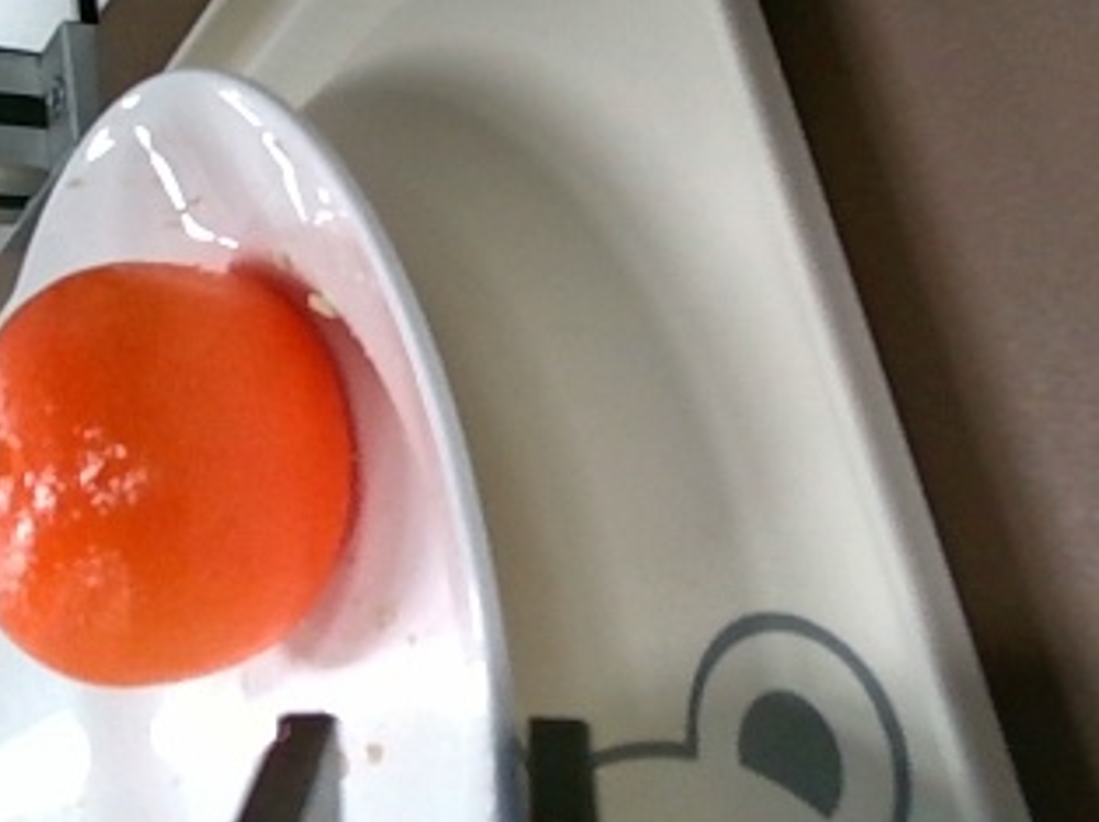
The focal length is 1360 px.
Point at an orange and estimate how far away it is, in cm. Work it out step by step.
Pixel: (152, 470)
Edges: (152, 264), (152, 680)
Apparent size = 680 - 264 = 416 px
Physical size ≈ 6.8 cm
Depth = focal length * physical size / apparent size = 1360 * 6.8 / 416 = 22.2 cm
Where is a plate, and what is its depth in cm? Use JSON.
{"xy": [89, 778], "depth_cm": 31.6}
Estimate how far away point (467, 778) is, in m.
0.212
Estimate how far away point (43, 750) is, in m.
0.326
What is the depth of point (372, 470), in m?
0.228
